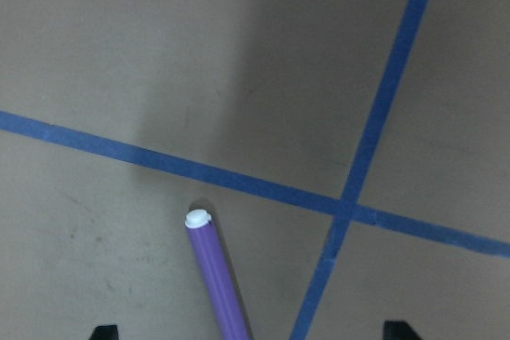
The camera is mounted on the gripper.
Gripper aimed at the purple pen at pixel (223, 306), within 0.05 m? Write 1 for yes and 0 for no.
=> 1
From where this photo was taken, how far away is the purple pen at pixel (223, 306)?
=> About 0.255 m
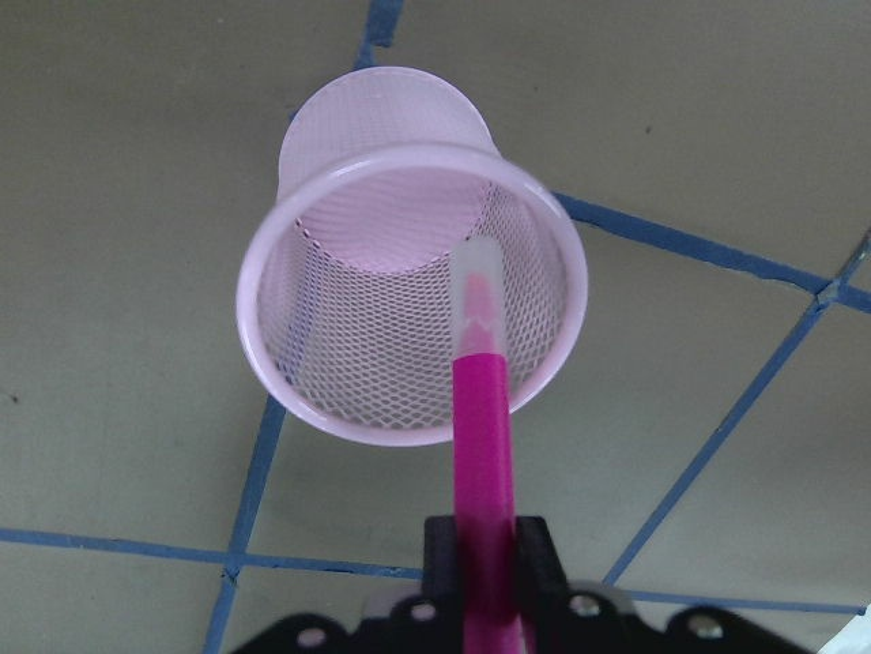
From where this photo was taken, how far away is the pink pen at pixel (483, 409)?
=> About 0.154 m
